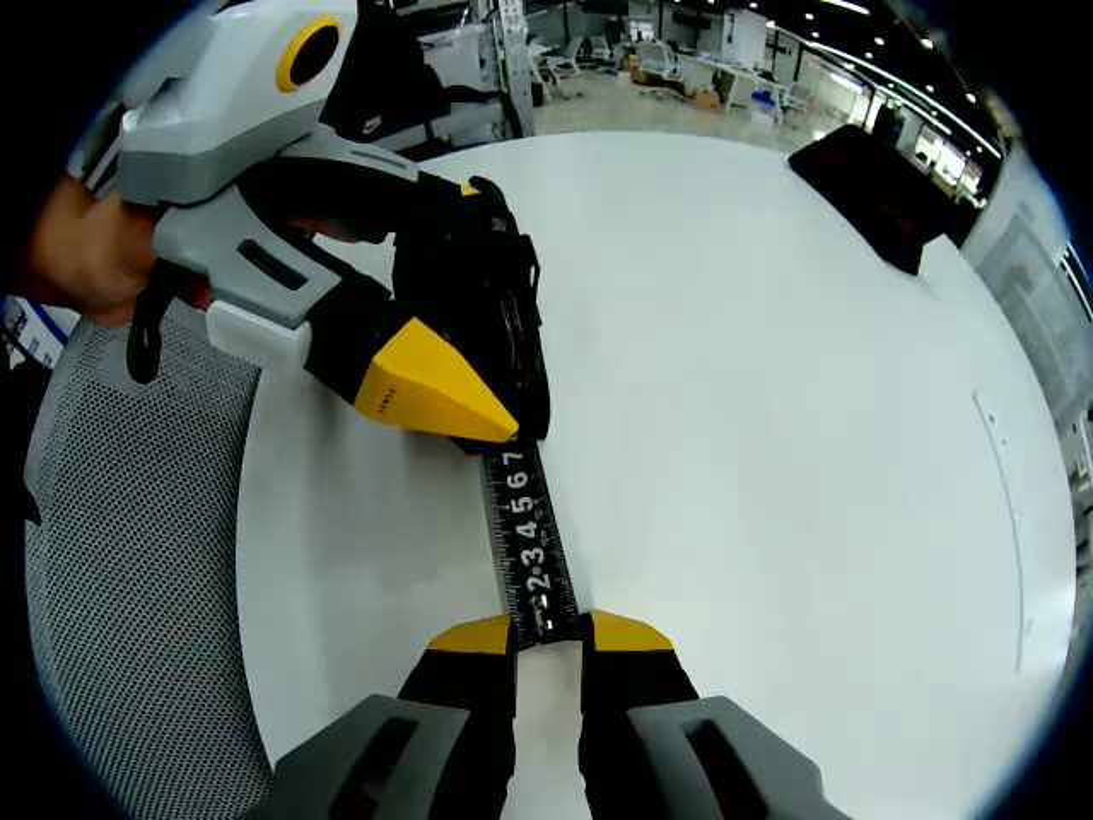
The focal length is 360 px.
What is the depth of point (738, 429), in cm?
15.4
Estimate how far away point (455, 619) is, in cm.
12.9
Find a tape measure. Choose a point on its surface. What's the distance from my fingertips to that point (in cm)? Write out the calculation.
Where the fingertips would meet: pixel (561, 599), depth ≈ 12.5 cm
Tape measure: pixel (530, 556), depth ≈ 11.5 cm
Forward = object depth − fingertip depth = 11.5 − 12.5 = -1.0 cm
Right of the fingertips ≈ -1.1 cm
Down from the fingertips ≈ -2.1 cm
Distance = √(forward² + right² + down²) = √((-1.0)² + (-1.1)² + (-2.1)²) = 2.6 cm
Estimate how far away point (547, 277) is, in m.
0.202
